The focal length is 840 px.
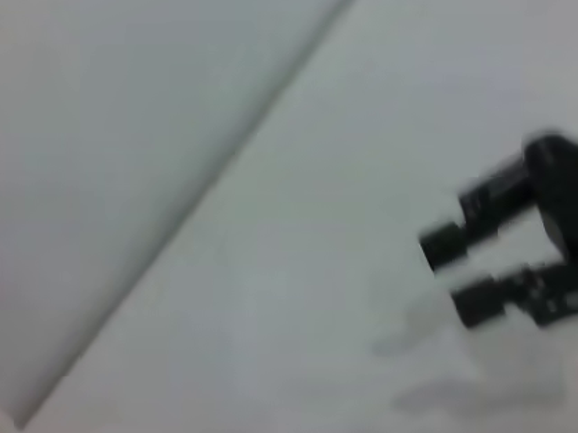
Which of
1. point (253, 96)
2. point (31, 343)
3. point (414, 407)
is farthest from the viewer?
point (253, 96)

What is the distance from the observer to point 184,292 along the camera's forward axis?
1.655ft

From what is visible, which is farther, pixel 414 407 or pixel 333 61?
pixel 333 61

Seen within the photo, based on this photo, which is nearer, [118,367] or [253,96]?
[118,367]

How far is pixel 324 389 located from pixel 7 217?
206 mm

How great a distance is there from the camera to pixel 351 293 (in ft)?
1.588

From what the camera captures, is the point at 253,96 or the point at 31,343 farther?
the point at 253,96

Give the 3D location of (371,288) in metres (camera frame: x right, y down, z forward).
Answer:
(0.047, 0.041, 0.484)

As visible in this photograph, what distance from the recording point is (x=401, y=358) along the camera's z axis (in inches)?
17.65

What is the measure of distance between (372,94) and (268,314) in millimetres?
203

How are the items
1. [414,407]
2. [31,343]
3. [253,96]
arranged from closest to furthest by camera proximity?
[414,407], [31,343], [253,96]

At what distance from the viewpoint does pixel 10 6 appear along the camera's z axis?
1.459ft

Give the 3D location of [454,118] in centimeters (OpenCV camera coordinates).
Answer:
(11.1, -6.6, 57.4)

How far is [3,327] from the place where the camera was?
492 millimetres

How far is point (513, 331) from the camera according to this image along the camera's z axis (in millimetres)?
450

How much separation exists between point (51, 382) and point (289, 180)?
7.75 inches

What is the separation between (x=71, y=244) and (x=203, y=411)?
0.149 metres

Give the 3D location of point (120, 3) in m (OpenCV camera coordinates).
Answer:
(-0.101, -0.128, 0.502)

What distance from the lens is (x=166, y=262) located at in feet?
1.722

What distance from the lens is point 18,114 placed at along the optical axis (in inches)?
18.52

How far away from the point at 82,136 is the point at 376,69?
231 millimetres

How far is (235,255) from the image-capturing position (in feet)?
1.703

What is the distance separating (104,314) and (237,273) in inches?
3.50
